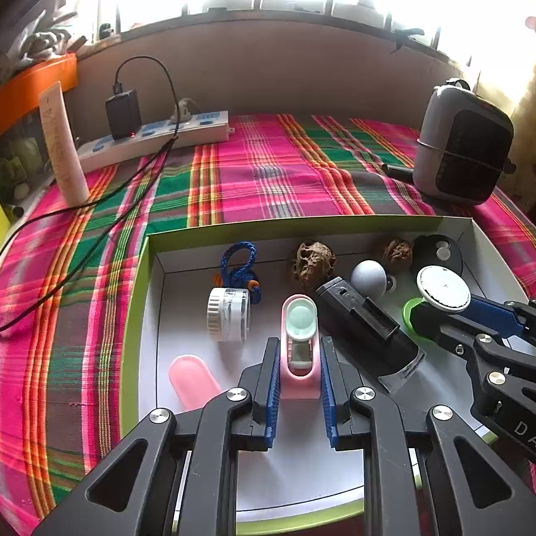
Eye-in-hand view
Want the grey ball farther from the image centre? Push it from which side, right or left? Answer: left
To make the mint green lens's bounding box enclose the pink cap at pixel column 194, row 380 as well, do you extend it on the right or left side? Answer: left
Held up as a printed transparency and seen from its reverse side, which side of the grey ball would the pink cap at pixel column 194, row 380 be on, right or left? Answer: right
If someone denied that the pink cap at pixel column 194, row 380 is farther from the camera than the grey ball, would they be right or wrong? Answer: right
Scanning this photo from bottom to top, which of the pink cap at pixel column 194, row 380 or the grey ball do you reach last? Answer: the grey ball
